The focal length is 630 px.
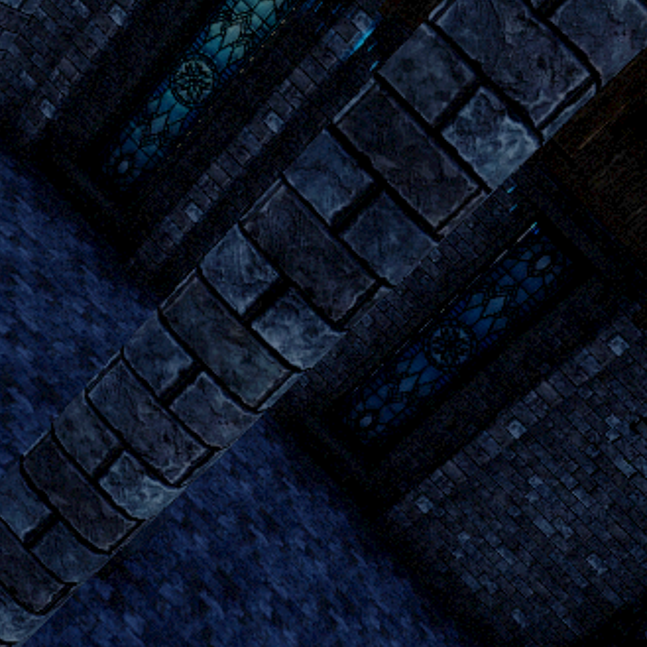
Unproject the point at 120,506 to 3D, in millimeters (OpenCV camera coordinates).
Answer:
(-706, 638, 2224)

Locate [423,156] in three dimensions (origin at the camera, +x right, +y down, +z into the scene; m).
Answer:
(0.29, -0.48, 1.81)

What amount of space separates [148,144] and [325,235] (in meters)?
9.75

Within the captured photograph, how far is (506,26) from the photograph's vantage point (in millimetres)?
1699

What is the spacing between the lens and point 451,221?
73.4 inches

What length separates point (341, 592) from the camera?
861 cm

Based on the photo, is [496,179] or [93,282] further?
[93,282]

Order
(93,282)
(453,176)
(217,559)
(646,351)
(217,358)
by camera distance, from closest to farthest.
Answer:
(453,176) → (217,358) → (217,559) → (646,351) → (93,282)

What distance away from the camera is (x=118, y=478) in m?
2.20

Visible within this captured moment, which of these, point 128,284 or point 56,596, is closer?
point 56,596

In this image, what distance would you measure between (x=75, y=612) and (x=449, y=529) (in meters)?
6.36

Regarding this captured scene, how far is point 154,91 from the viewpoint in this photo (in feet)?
34.7

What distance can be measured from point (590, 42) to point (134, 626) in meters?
6.03

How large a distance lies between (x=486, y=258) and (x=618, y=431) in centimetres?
326

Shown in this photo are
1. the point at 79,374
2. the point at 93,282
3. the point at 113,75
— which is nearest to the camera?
the point at 79,374

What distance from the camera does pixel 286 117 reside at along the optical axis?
963cm

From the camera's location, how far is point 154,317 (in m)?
2.12

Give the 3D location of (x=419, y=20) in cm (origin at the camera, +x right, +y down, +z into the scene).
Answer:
(139, -435, 896)

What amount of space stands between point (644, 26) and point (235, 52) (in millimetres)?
9506

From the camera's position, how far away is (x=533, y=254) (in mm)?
9626

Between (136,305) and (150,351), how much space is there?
840cm

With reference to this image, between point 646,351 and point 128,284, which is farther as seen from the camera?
point 128,284

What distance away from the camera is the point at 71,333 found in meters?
8.37
